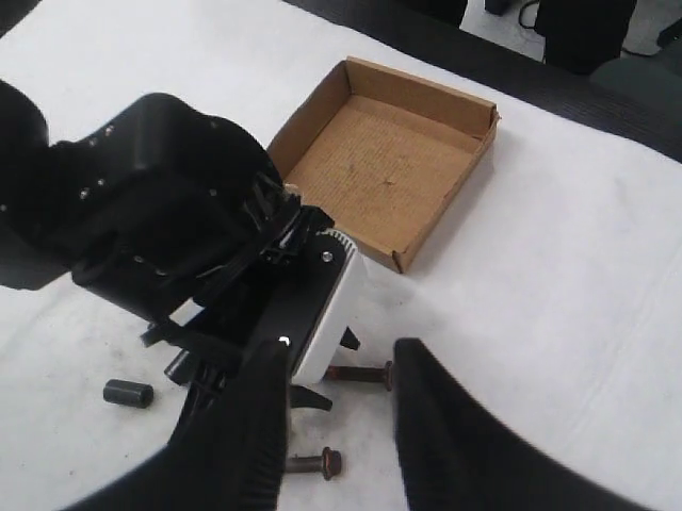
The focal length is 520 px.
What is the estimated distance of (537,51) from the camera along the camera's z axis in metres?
1.438

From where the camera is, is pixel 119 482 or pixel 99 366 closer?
pixel 119 482

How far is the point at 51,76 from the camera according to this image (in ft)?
2.109

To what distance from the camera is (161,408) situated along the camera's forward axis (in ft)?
1.328

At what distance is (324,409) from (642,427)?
0.656 feet

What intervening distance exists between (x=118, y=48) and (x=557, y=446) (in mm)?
625

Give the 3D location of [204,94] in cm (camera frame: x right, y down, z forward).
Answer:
(-14.9, -14.8, 56.7)

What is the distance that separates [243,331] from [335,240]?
61 mm

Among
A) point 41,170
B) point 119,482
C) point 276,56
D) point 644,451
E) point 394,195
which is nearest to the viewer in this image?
point 119,482

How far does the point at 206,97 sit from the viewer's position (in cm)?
56.3

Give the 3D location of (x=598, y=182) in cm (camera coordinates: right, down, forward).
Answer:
(20.2, -3.8, 41.2)

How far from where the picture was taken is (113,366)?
432 mm

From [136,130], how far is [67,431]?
0.328 metres

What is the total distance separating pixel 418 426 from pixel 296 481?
0.300 m

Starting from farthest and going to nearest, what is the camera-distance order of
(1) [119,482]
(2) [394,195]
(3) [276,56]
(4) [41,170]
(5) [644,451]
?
(3) [276,56]
(2) [394,195]
(5) [644,451]
(4) [41,170]
(1) [119,482]

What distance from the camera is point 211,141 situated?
20.7cm

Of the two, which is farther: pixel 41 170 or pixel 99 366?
pixel 99 366

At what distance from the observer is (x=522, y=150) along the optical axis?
44.2 centimetres

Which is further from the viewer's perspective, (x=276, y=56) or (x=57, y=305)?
(x=276, y=56)

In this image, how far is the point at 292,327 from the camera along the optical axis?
23.0 cm

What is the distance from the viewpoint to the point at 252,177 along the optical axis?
0.225m

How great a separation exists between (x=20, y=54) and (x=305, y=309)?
65.7 centimetres

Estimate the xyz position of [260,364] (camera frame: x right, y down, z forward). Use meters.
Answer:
(-0.016, 0.026, 0.103)
